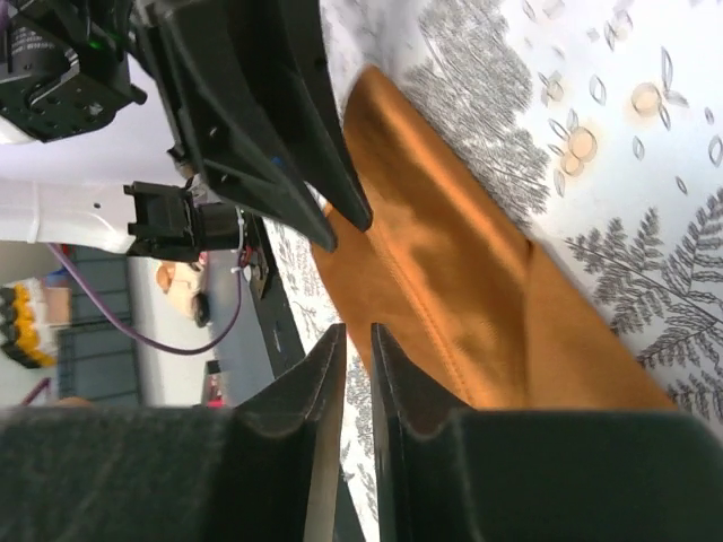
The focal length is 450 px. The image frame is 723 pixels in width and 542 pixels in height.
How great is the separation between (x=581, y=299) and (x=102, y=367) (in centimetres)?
256.1

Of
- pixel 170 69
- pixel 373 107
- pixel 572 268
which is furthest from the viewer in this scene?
pixel 373 107

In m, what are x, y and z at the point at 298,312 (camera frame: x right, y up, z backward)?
(-0.063, -0.036, -0.444)

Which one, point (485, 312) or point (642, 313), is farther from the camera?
point (485, 312)

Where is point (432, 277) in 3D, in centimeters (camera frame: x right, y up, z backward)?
(3.6, -0.1, -22.8)

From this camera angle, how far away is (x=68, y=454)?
32 mm

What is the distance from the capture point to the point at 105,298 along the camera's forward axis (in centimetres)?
244.1

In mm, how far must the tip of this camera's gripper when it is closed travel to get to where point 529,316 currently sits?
64

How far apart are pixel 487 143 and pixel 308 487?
174 millimetres

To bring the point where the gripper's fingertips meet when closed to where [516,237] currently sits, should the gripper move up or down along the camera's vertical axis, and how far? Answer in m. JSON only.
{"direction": "up", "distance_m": 0.034}

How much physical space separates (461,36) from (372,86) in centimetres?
5.7

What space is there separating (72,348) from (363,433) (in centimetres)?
242.0

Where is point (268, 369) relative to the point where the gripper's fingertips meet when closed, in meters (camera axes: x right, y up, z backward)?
(-0.119, -0.102, -0.423)

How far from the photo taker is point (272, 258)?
521mm

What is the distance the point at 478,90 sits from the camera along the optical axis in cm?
19.9

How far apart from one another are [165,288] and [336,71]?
3.019 ft

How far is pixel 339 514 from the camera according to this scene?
1.315 feet

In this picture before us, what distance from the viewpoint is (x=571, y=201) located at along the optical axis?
0.164 meters

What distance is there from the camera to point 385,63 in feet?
0.862

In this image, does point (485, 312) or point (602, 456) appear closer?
point (602, 456)

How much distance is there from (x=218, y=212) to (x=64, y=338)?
2210 millimetres

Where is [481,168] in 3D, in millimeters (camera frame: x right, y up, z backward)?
(55, 49, -202)

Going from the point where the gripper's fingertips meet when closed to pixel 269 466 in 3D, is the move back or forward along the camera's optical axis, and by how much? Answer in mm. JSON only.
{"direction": "back", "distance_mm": 101}

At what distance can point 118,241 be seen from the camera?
0.467 metres

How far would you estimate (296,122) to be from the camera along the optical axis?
20.9 centimetres

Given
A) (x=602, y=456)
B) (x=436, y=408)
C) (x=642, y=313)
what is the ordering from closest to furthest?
(x=602, y=456)
(x=436, y=408)
(x=642, y=313)

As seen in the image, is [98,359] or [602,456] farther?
[98,359]
